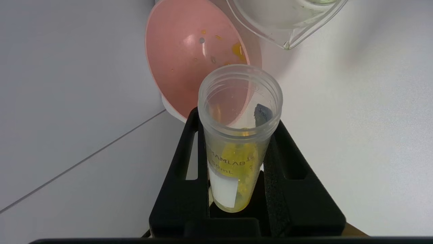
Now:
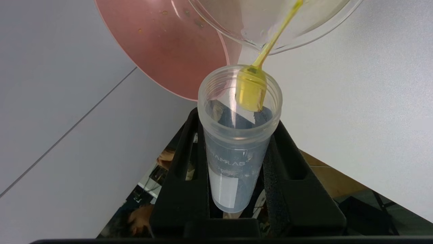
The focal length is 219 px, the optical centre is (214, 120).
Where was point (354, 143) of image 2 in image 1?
[371, 188]
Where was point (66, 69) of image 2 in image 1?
[100, 99]
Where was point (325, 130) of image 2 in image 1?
[339, 174]
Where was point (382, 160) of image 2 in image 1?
[405, 209]
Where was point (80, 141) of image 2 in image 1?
[89, 175]
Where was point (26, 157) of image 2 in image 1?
[36, 177]
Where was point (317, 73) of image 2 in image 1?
[326, 110]
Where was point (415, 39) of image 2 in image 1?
[406, 71]
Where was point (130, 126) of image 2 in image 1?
[138, 174]
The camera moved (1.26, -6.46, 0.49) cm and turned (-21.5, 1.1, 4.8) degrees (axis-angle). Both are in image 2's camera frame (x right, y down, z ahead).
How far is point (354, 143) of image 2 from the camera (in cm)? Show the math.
In image 1: (371, 188)
Lens distortion: small
Corrected for the turn = (371, 188) rotated by (21.5, -1.1, -4.8) degrees = (361, 91)
Parallax in y = 91 - 143 = -52 px
Pixels from centre = 91 - 120 = -29 px
Depth = (focal length * move down - pixels from centre * move ahead) / parallax = (219 * (-6.46) - (-29) * 0.49) / (-52) = (-1414.74 - (-14.21)) / (-52) = -1400.53 / (-52) = 26.9 cm
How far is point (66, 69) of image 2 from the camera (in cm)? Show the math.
In image 1: (100, 99)
Lens distortion: small
Corrected for the turn = (100, 99) rotated by (21.5, -1.1, -4.8) degrees = (77, 20)
Parallax in y = 20 - 69 = -49 px
Pixels from centre = 20 - 120 = -100 px
Depth = (focal length * move down - pixels from centre * move ahead) / parallax = (219 * (-6.46) - (-100) * 0.49) / (-49) = (-1414.74 - (-49)) / (-49) = -1365.74 / (-49) = 27.9 cm
